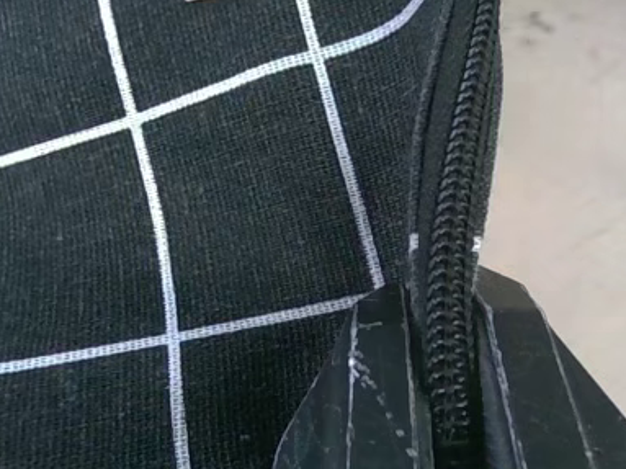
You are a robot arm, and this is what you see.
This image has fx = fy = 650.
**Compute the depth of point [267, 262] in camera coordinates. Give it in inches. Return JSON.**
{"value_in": 4.6}

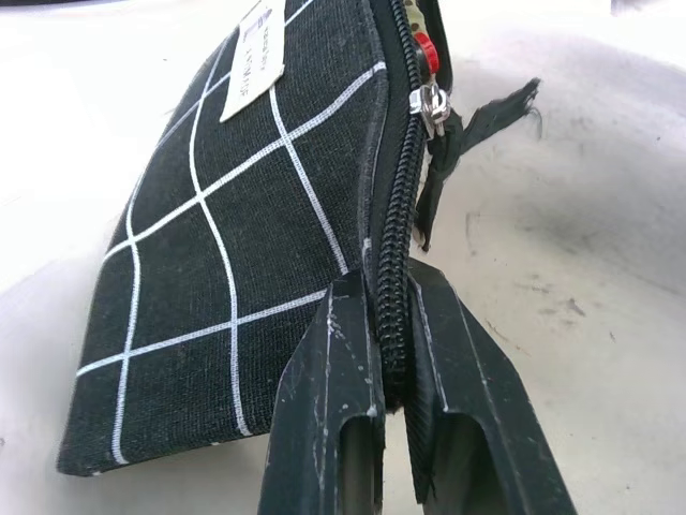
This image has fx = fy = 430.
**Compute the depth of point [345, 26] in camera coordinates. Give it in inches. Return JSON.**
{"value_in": 4.4}

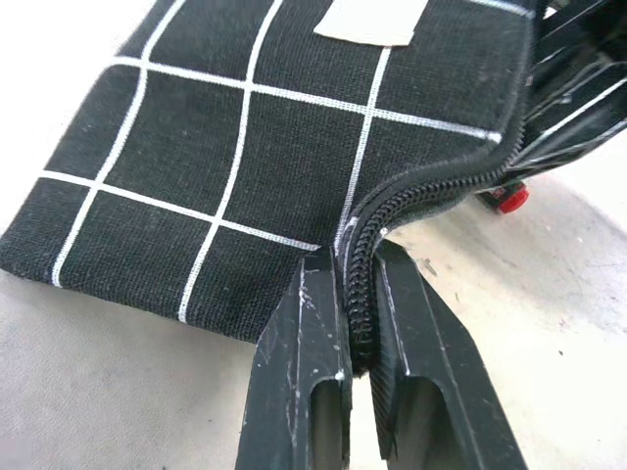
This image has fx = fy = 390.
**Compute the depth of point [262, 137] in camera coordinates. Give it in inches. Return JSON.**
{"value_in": 4.5}

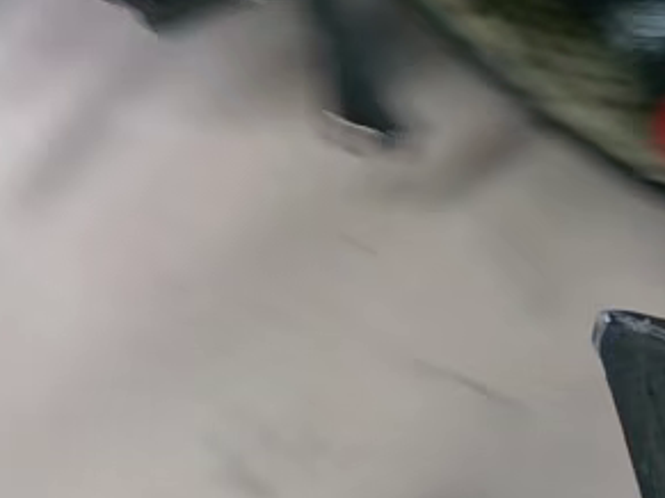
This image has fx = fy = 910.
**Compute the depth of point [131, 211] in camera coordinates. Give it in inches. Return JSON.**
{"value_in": 8.2}

